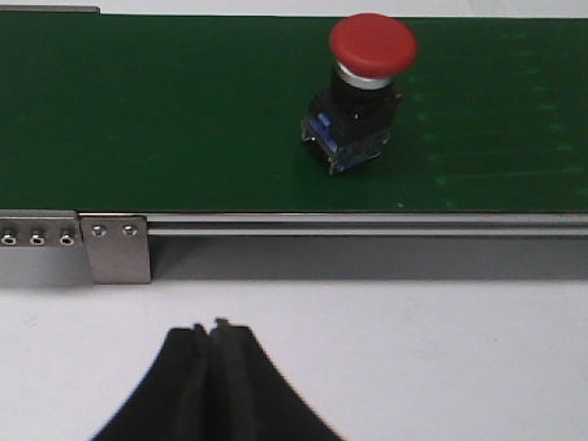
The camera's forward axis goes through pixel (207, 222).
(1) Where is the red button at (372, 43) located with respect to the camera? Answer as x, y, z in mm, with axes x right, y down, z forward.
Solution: (73, -79, 284)
